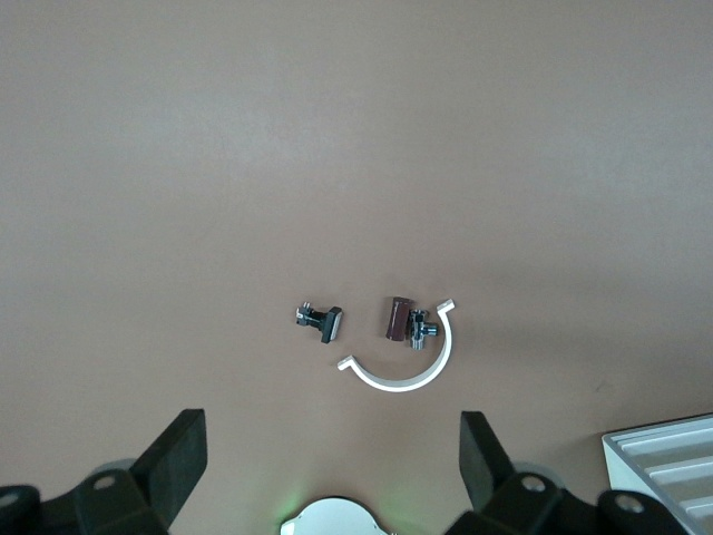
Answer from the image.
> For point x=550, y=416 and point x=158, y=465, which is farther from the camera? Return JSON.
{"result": "point x=550, y=416"}
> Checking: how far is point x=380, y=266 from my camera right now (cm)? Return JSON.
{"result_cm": 64}
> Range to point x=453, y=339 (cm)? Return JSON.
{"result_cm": 66}
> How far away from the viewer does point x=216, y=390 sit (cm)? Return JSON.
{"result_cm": 69}
